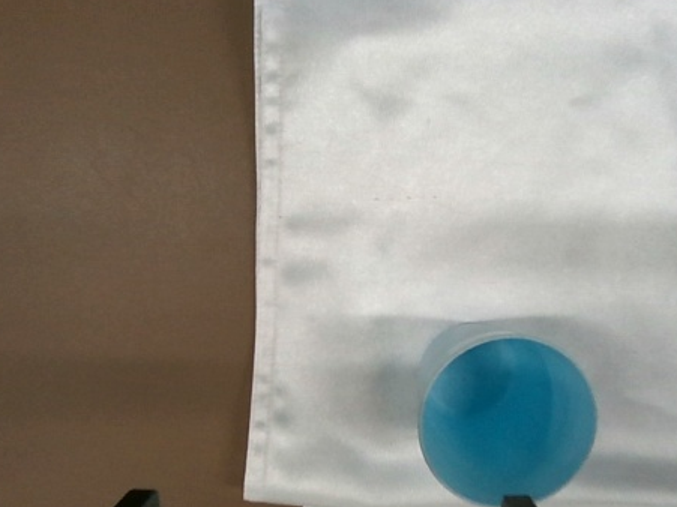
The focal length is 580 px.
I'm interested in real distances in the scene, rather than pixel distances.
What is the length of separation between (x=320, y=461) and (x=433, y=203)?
153 millimetres

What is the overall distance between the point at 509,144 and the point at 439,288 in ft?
0.278

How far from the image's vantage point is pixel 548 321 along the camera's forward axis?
313mm

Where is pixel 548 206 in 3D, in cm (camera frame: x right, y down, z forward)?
(11.3, -2.5, 31.0)

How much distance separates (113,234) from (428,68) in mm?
188

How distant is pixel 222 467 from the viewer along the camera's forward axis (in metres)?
0.324

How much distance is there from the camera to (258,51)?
29.7 cm

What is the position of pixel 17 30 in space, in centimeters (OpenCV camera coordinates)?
(-16.4, -11.3, 31.4)

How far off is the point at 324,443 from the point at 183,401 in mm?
82

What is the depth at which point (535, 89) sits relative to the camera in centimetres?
30.6

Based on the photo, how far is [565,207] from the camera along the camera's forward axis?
31.0 cm

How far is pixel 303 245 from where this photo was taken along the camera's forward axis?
0.314 meters

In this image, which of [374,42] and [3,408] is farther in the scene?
[3,408]

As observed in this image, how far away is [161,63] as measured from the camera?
31.3cm

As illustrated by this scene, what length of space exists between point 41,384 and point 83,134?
13.9 cm

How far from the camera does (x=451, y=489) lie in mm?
239

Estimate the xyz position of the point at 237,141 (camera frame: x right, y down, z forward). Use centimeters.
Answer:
(-5.2, -5.8, 31.5)

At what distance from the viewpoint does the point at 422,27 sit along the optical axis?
30.2 centimetres

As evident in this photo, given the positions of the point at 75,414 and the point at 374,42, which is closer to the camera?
the point at 374,42

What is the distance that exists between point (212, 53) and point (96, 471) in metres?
0.238
